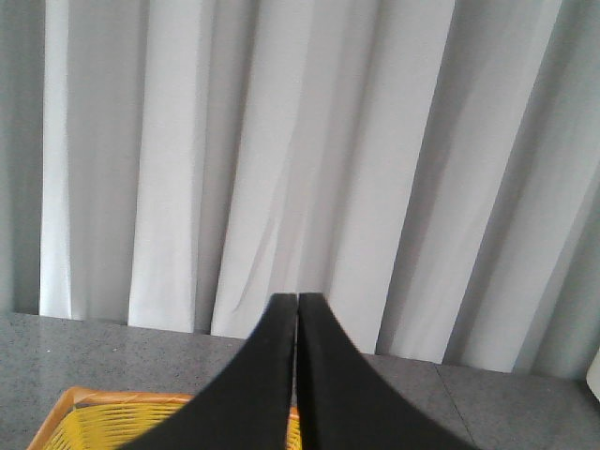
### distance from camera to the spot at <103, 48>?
24.4 in

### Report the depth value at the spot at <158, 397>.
20.9 in

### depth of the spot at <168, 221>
26.7 in

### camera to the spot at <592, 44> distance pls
25.2 in

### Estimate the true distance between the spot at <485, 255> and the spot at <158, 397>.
21.8 in

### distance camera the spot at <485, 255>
30.7 in

